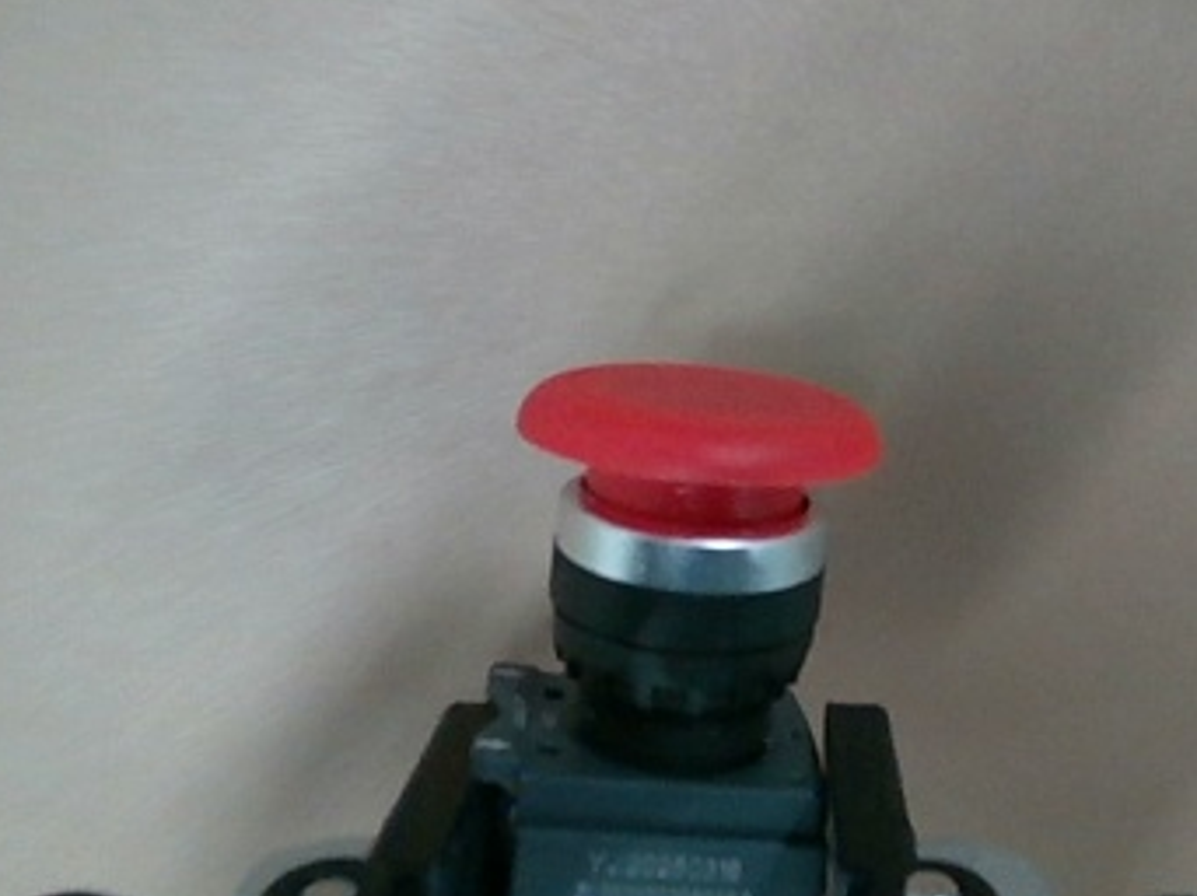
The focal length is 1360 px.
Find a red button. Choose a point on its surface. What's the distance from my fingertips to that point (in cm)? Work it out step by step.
Where the fingertips would meet: at (660, 783), depth ≈ 16.4 cm
Red button: at (694, 432), depth ≈ 13.6 cm
Forward = object depth − fingertip depth = 13.6 − 16.4 = -2.8 cm
Right of the fingertips ≈ 0.5 cm
Down from the fingertips ≈ -4.6 cm
Distance = √(forward² + right² + down²) = √((-2.8)² + 0.5² + (-4.6)²) = 5.4 cm
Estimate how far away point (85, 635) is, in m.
0.19
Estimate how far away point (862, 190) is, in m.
0.20
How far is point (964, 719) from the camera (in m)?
0.21
